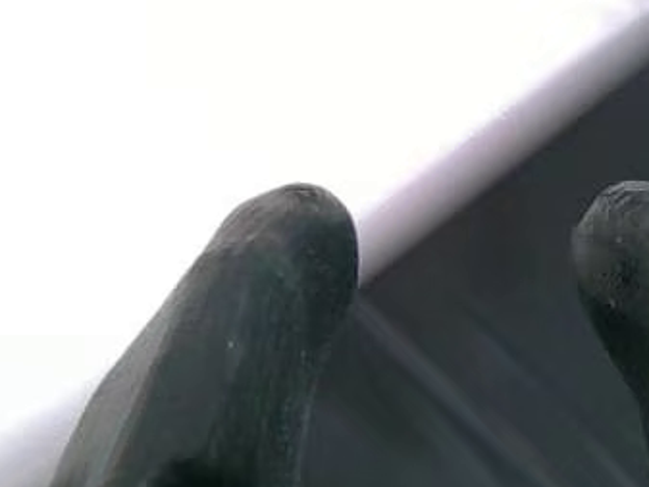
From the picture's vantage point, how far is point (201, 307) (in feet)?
0.229

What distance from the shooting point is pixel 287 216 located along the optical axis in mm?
90

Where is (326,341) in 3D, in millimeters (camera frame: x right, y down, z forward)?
(0, 12, 101)

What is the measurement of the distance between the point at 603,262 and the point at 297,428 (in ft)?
0.132

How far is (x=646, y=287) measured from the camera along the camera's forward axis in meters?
0.079

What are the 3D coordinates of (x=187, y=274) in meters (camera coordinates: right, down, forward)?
(-0.013, 0.003, 0.080)

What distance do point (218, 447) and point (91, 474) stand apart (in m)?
0.010

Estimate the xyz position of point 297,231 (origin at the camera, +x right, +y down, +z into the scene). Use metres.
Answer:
(-0.003, -0.001, 0.088)

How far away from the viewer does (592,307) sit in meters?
0.097

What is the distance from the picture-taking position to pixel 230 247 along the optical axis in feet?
0.268

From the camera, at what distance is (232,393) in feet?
0.208

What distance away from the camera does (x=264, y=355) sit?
6.9cm

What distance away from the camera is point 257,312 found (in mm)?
70

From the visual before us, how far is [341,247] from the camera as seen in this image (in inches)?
3.89
